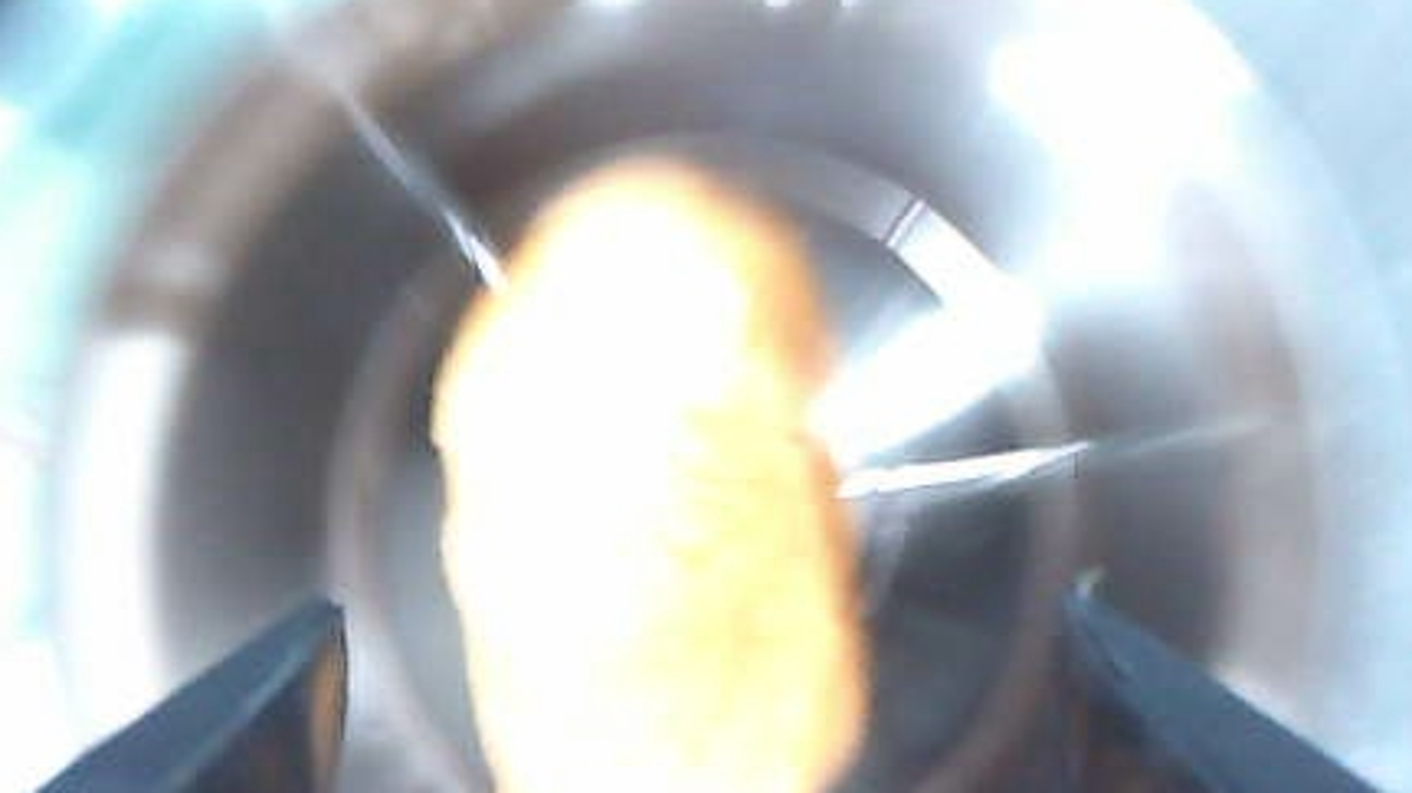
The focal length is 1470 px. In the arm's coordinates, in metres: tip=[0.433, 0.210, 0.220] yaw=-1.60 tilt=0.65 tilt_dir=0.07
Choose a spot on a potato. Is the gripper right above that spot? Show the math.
Potato: at (647, 525)
Going straight down, the gripper lands at: (731, 664)
Offset right in the picture ≈ -0.009 m
Offset up in the picture ≈ 0.015 m
Picture right, in the arm's axes = (cos(yaw), sin(yaw)) = (cos(-1.60), sin(-1.60)) = (-0.029, -1.000)
Picture up, in the arm's axes = (-sin(yaw), cos(yaw)) = (1.000, -0.029)
Move = offset right × picture right + offset up × picture up = -0.009 × (-0.029, -1.000) + 0.015 × (1.000, -0.029) = (0.015, 0.009) m
Goal = tip + move = (0.433, 0.210) + (0.015, 0.009) = (0.448, 0.219) m
Distance to move = √(0.015² + 0.009²) = 0.017 m
Lined up (within 0.02 m)? 0.017 < 0.02, so yes
